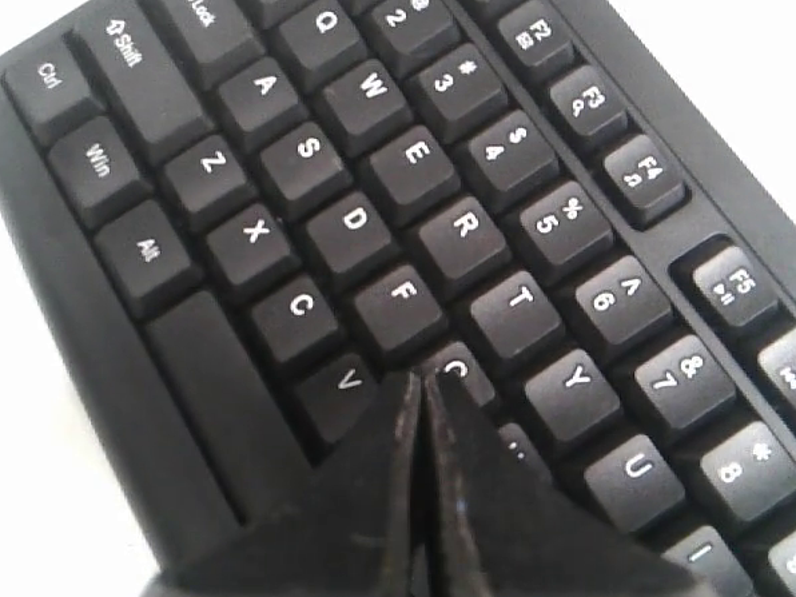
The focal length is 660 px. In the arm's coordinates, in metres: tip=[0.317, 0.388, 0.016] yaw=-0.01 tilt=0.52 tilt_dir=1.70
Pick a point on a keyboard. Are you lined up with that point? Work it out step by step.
Keyboard: pixel (297, 188)
Where the gripper would land: (423, 450)
Gap right in the picture ≈ -0.028 m
Gap up in the picture ≈ 0.053 m
Picture right, in the arm's axes = (cos(yaw), sin(yaw)) = (cos(-0.01), sin(-0.01)) = (1.000, -0.010)
Picture up, in the arm's axes = (-sin(yaw), cos(yaw)) = (0.010, 1.000)
Move = gap right × picture right + gap up × picture up = -0.028 × (1.000, -0.010) + 0.053 × (0.010, 1.000) = (-0.027, 0.053) m
Target = tip + move = (0.317, 0.388) + (-0.027, 0.053) = (0.290, 0.441) m
Distance to move = √((-0.027)² + 0.053²) = 0.059 m
Lined up (within 0.02 m)? 0.059 ≥ 0.02, so no
